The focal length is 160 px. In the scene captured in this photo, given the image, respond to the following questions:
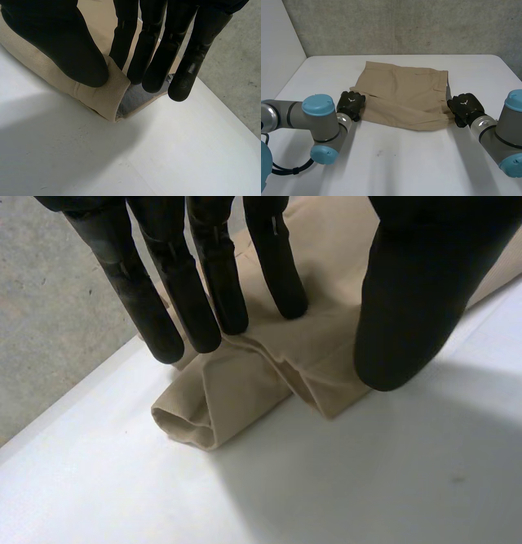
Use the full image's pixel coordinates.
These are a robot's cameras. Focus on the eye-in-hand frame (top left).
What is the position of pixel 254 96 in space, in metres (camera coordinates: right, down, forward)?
(0.421, 0.000, 0.533)

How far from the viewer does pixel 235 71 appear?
21.42 inches

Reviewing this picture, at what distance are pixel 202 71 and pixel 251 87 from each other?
163 millimetres

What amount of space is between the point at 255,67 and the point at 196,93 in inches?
8.79

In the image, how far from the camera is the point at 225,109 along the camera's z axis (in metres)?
0.540

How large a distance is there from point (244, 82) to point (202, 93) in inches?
6.45

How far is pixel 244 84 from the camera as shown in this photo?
54.0cm

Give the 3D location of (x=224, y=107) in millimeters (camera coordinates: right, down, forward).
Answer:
(328, 36, 549)

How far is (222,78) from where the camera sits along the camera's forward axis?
56.8 centimetres

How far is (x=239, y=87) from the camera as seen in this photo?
0.549 meters

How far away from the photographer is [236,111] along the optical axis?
571 mm

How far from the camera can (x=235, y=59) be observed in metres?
0.537

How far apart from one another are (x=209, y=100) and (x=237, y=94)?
13.4cm

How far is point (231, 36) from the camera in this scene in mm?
527

